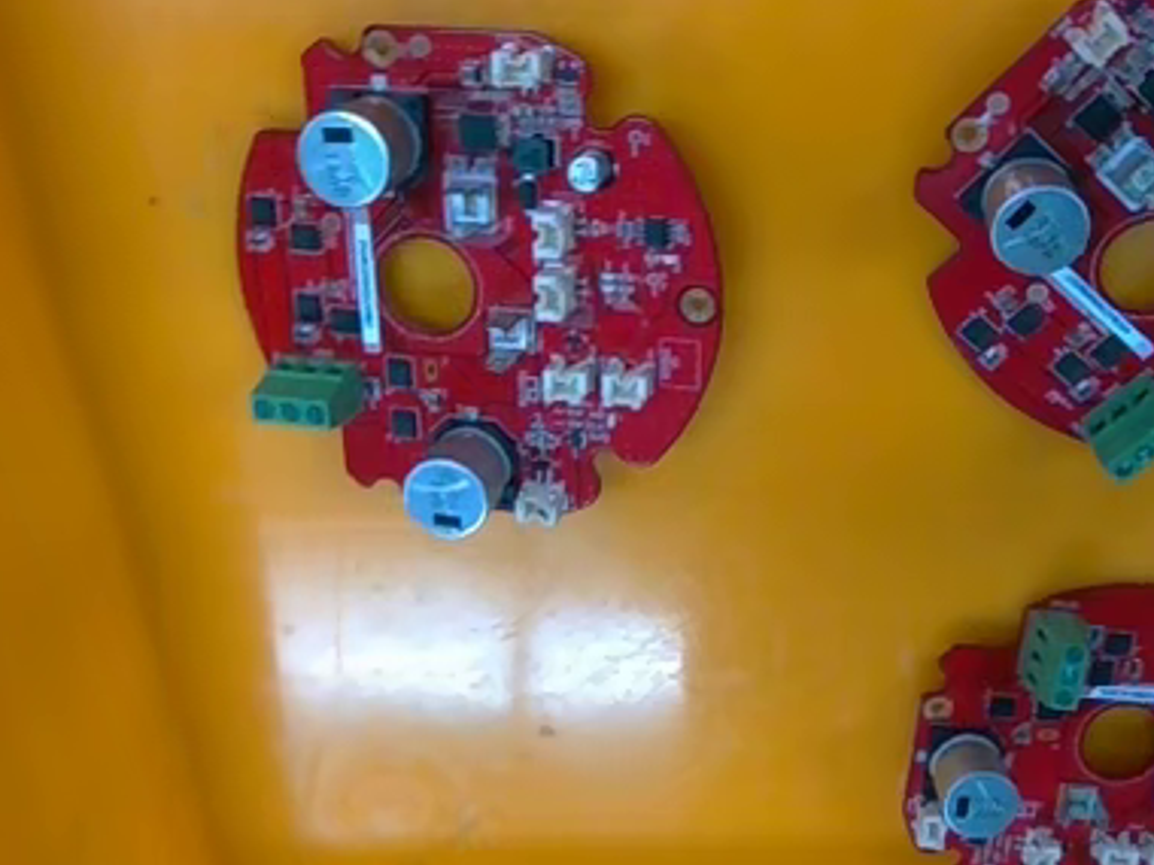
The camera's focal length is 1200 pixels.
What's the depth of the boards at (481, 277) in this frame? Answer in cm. About 21.5 centimetres.
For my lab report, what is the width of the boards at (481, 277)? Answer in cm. Somewhere near 9.0 centimetres.
